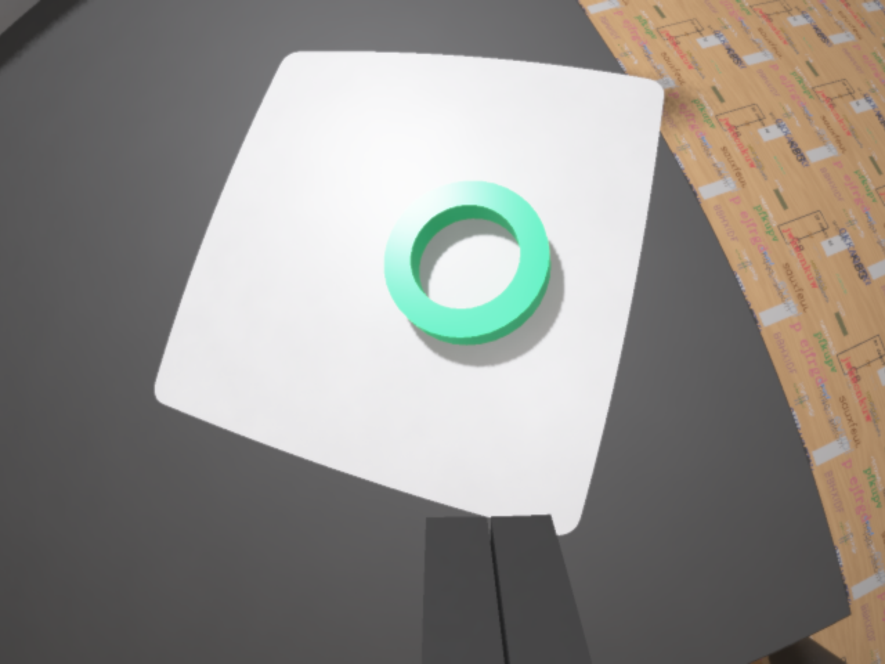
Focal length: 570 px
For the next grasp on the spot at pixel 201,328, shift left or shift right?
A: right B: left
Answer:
B
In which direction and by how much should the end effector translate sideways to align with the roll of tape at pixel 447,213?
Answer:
Left 0.006 meters.
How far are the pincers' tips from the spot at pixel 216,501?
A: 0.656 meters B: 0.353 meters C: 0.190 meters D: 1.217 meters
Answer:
B
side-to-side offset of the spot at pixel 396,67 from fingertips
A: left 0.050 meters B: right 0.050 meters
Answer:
A
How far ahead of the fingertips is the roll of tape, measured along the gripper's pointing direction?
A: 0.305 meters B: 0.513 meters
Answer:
A
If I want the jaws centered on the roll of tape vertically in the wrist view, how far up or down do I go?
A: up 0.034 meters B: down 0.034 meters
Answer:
A
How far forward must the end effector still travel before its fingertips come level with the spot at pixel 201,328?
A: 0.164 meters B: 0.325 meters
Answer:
B
